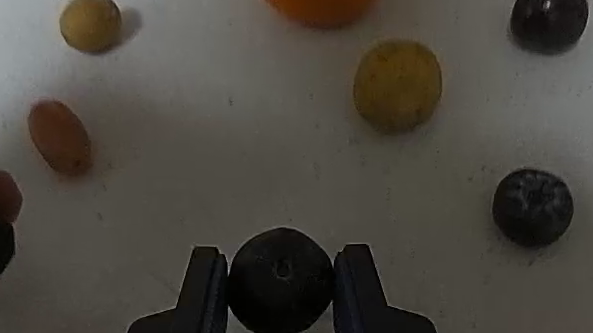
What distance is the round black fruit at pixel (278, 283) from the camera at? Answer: About 4.5in.
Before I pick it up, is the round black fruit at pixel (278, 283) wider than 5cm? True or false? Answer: false
